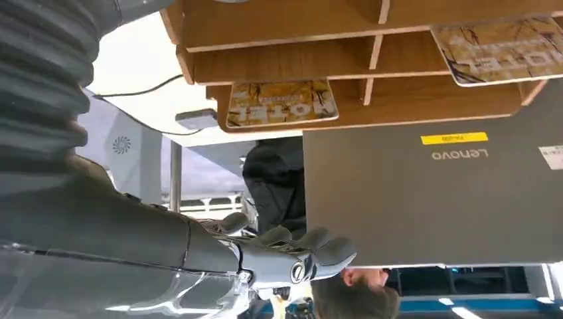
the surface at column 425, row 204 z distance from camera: 29.3 centimetres
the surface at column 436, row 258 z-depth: 26.6 centimetres
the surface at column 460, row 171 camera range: 30.6 centimetres
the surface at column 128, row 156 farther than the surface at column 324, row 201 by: 105.0 centimetres
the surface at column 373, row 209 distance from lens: 29.8 centimetres
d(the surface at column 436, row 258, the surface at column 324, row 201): 11.8 centimetres
